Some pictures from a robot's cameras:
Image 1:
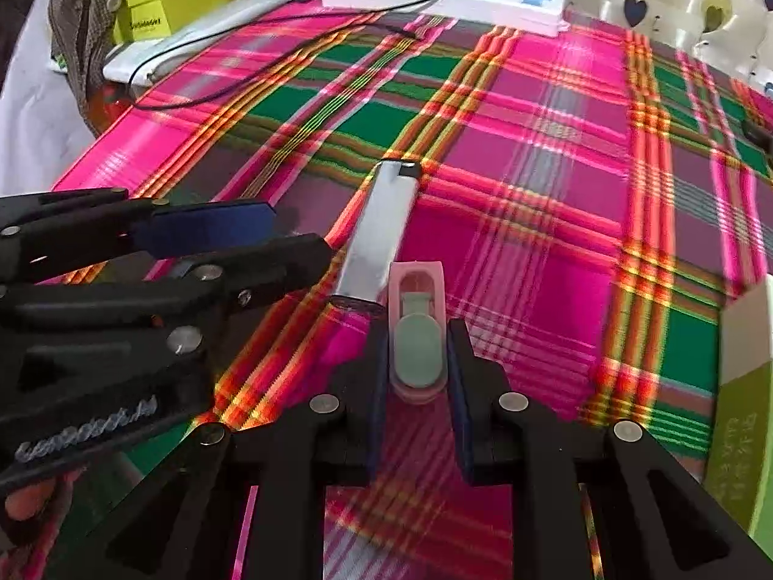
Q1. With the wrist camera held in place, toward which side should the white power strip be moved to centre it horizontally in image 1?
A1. left

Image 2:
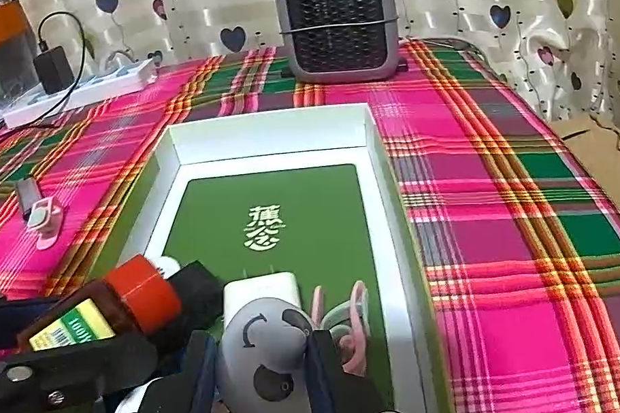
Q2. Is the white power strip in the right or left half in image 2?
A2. left

